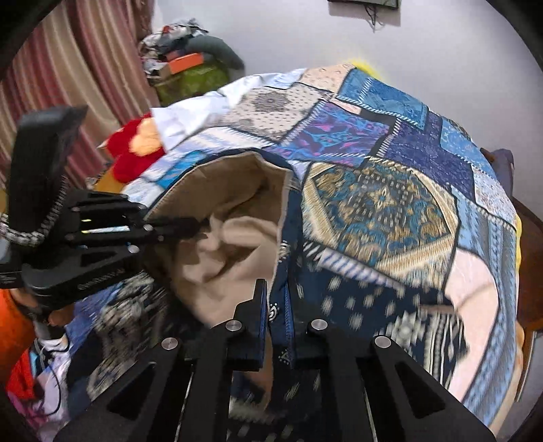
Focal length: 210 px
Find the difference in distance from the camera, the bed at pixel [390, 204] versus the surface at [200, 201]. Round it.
0.08 meters farther.
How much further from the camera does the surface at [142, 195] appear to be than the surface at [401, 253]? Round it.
That's about 0.13 meters.
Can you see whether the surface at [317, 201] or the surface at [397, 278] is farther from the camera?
The farther one is the surface at [317, 201].
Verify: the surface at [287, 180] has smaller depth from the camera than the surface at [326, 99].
yes
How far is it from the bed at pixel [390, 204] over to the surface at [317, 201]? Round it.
Straight line: 0.10 meters.
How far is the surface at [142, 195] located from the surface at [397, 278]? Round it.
They're about 0.43 meters apart.
